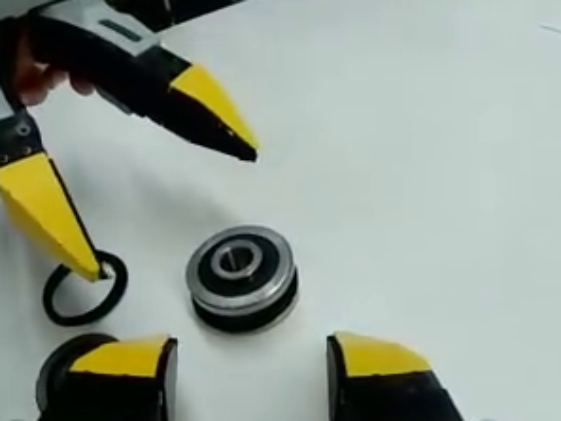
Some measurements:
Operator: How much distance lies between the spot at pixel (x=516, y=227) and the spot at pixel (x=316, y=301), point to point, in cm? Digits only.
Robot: 9.4
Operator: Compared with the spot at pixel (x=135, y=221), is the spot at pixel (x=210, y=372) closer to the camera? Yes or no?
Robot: yes
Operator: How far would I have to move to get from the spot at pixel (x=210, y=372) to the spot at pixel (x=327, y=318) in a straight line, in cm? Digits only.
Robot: 4.7
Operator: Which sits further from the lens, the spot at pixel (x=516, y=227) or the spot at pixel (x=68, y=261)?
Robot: spot at pixel (x=516, y=227)
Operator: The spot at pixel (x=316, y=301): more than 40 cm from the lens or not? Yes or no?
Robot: no
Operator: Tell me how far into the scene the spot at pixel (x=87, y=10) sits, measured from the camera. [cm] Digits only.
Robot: 16.5
